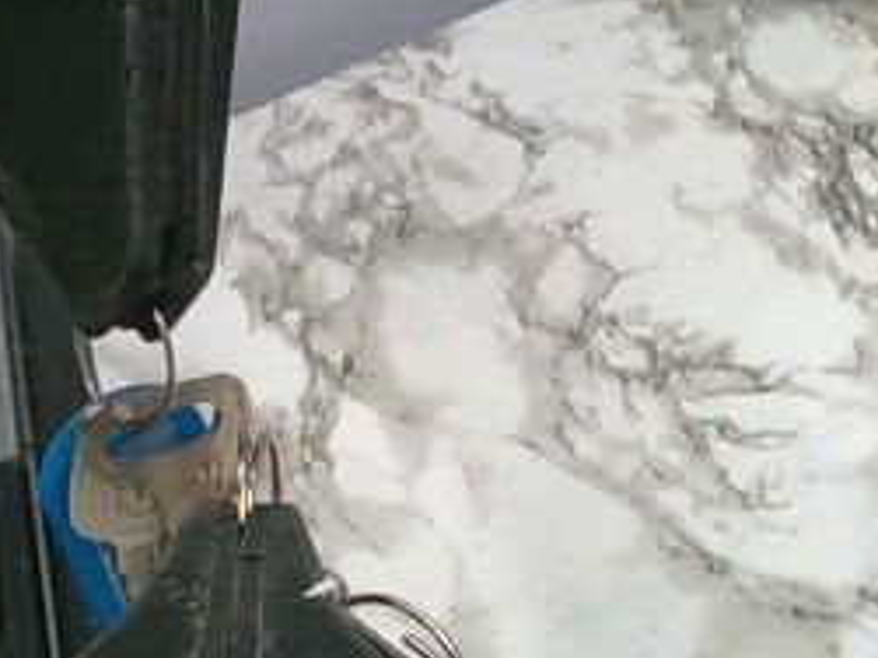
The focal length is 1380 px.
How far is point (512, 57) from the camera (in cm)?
72.5
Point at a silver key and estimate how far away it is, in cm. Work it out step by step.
Location: (127, 505)
Edges: (83, 535), (242, 387)
Span in the image = √((242 − 83)² + (535 − 387)²) = 217 px
Physical span ≈ 2.6 cm
Depth = focal length × physical span / span in the image = 1380 × 2.6 / 217 = 16.5 cm
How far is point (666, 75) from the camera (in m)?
0.653
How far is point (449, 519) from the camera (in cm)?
45.9
